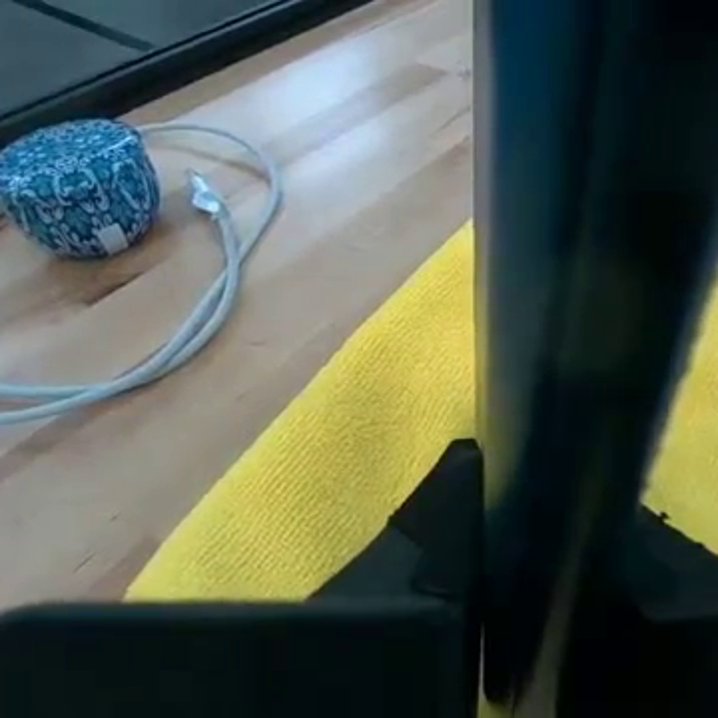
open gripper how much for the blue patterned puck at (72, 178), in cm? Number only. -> 5.9
